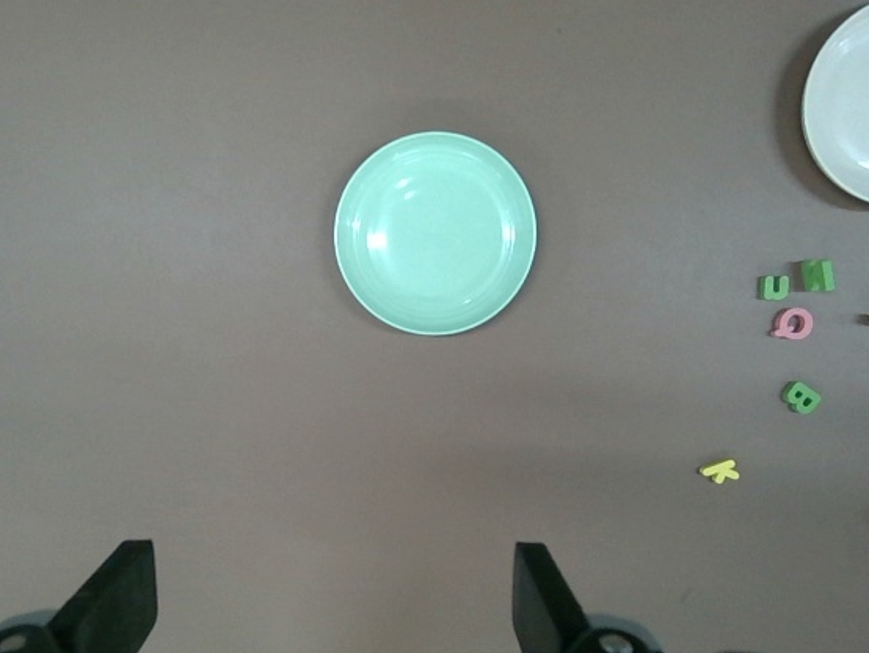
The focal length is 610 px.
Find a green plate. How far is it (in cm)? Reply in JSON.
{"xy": [436, 231], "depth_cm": 62.0}
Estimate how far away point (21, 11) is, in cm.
62.6
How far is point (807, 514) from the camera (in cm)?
63.6
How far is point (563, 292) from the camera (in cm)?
62.7
